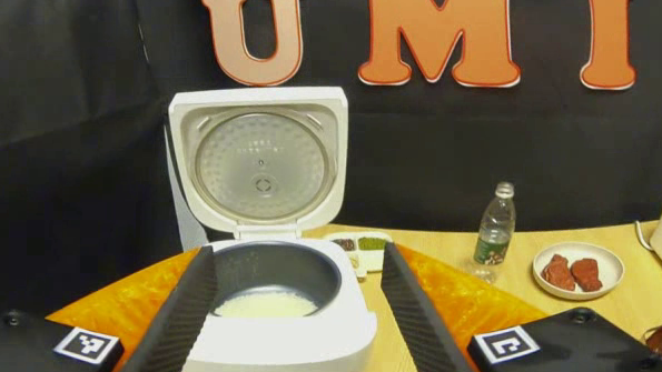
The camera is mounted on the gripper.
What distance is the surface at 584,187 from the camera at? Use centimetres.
It's 71.4 centimetres away.
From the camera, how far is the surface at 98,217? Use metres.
That's 0.828 metres.
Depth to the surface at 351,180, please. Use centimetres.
The camera is 92.7 centimetres from the surface at 351,180.
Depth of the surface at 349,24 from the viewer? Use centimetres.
I'd say 73.9 centimetres.
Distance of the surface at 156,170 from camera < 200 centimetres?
yep
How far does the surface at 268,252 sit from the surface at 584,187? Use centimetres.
Looks like 73.5 centimetres.
